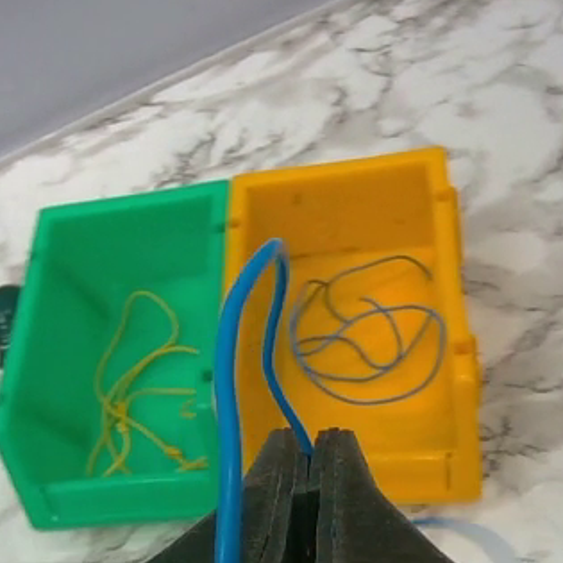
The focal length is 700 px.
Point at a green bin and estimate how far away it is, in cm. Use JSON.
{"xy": [99, 252], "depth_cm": 43.8}
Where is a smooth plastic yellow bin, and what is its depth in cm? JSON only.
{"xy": [349, 213], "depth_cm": 40.8}
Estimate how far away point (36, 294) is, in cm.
38.8
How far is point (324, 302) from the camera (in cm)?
43.4
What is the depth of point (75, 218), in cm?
41.1
